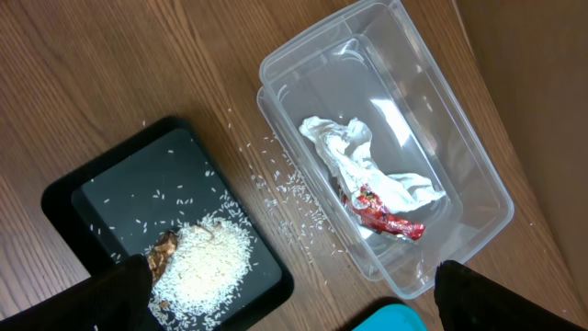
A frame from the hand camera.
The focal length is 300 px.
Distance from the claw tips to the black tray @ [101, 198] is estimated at 36.5 cm.
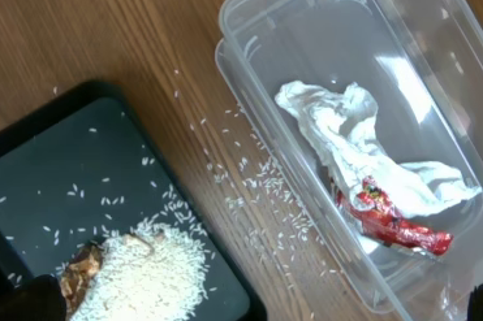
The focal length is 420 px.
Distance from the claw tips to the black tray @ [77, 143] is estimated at 33.7 cm.
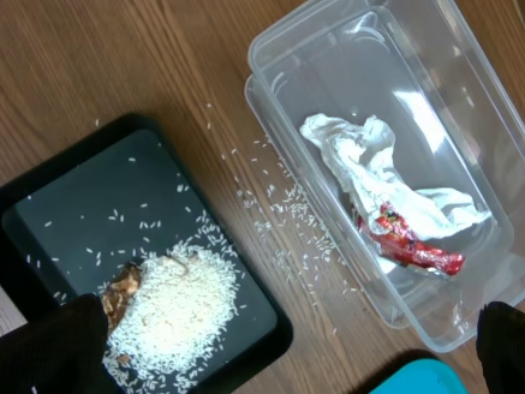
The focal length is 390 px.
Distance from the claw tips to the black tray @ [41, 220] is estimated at 36.5 cm.
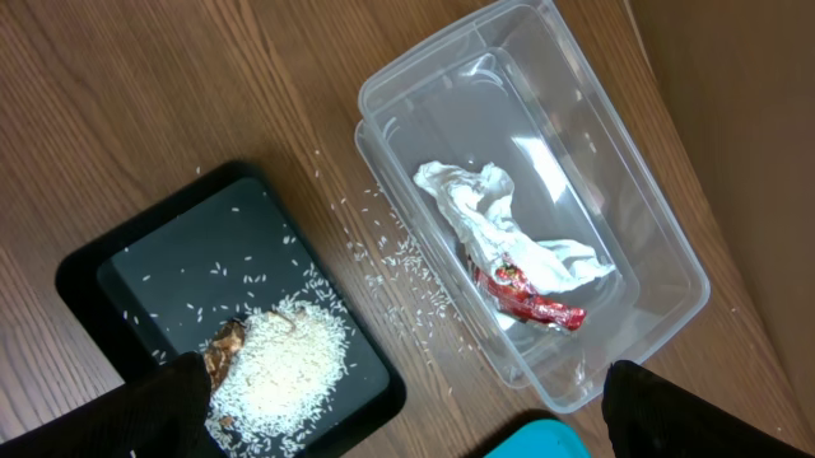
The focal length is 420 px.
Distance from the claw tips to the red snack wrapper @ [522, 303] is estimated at 32.8 cm.
